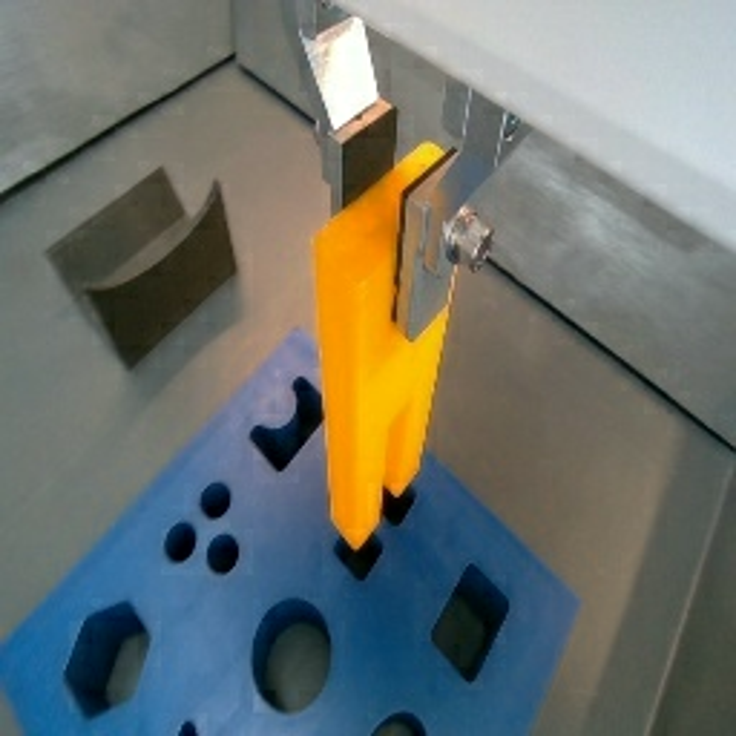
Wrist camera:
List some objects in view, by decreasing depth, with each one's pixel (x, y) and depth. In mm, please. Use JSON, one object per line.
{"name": "brown curved block", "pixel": [142, 265], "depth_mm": 418}
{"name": "blue board with holes", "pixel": [228, 599], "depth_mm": 250}

